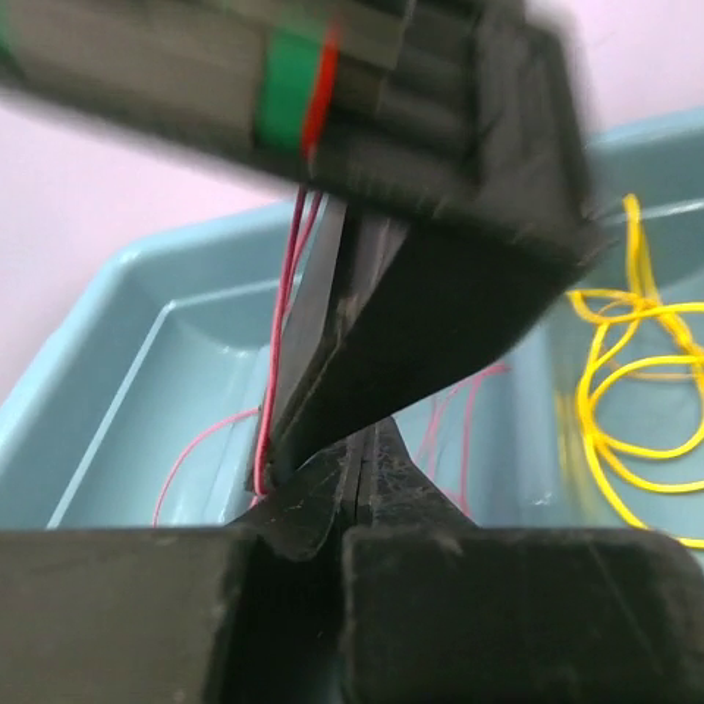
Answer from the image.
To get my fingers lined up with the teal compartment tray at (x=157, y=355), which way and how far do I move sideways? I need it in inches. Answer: left by 5.5
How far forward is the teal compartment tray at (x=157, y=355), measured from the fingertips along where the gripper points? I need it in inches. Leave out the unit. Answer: 5.8
